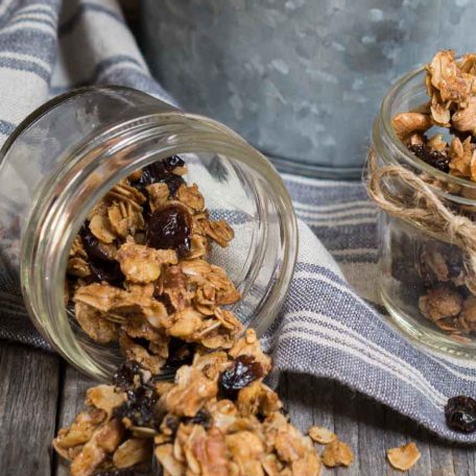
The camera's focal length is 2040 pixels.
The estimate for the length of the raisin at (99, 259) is 0.7 in.
